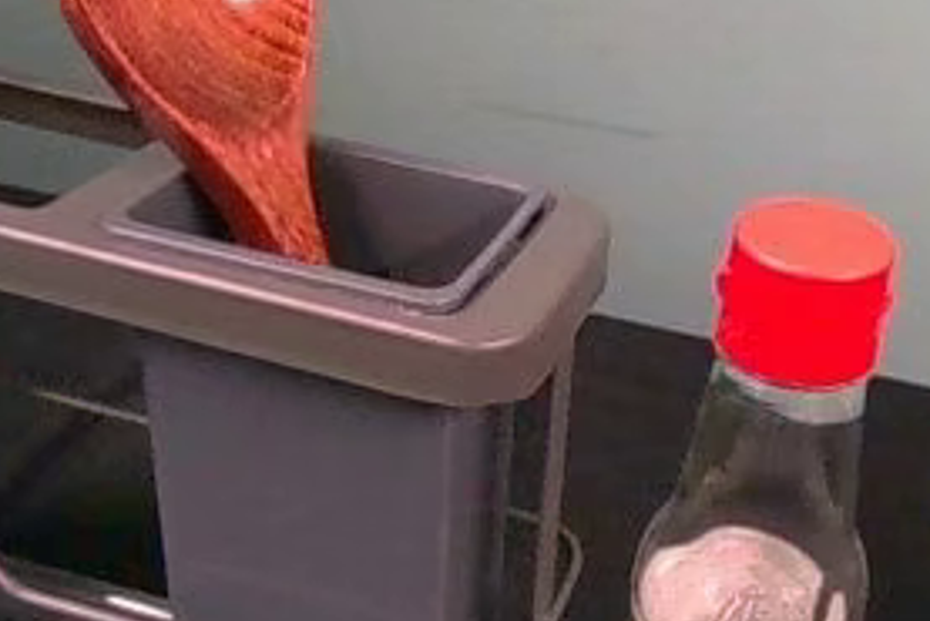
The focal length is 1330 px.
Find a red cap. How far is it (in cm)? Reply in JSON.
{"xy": [804, 283], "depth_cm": 21.5}
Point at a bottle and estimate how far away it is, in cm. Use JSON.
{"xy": [753, 568], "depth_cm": 24.3}
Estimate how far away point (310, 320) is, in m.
0.203
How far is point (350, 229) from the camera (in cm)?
25.7
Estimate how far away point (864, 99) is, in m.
0.774
